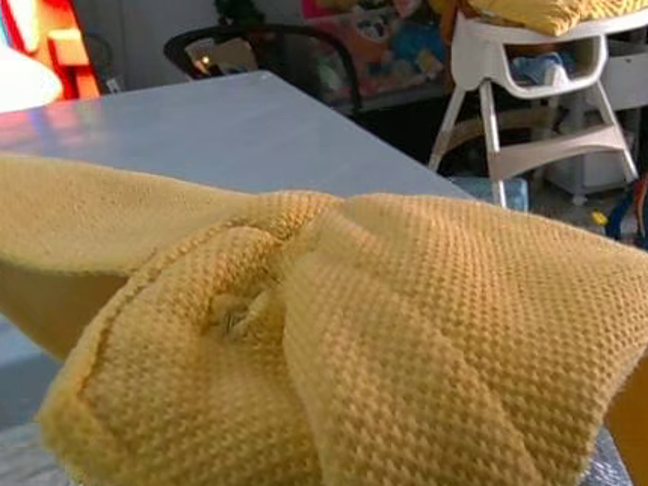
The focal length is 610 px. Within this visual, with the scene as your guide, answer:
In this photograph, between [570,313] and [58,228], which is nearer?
[570,313]

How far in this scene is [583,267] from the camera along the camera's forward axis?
0.07 metres

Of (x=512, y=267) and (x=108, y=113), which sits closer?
(x=512, y=267)

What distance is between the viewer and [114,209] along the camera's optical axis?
0.393 feet

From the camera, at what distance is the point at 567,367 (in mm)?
57

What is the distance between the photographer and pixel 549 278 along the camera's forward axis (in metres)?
0.07

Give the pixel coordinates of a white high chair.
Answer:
(546, 83)

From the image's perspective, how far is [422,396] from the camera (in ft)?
0.18

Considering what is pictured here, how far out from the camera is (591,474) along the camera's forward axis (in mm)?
62

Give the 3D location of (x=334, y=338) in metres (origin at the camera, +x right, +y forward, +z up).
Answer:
(0.001, 0.060, -0.009)

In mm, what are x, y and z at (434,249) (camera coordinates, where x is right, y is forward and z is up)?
(12, 67, -1)

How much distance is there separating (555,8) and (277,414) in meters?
1.49

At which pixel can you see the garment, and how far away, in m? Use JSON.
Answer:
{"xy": [351, 353], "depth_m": 0.059}

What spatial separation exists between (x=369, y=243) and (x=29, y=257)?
67 millimetres

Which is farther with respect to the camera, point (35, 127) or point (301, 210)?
point (35, 127)

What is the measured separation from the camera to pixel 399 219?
0.07m

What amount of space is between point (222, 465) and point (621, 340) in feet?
0.14

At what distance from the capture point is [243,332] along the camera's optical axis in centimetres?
6.8
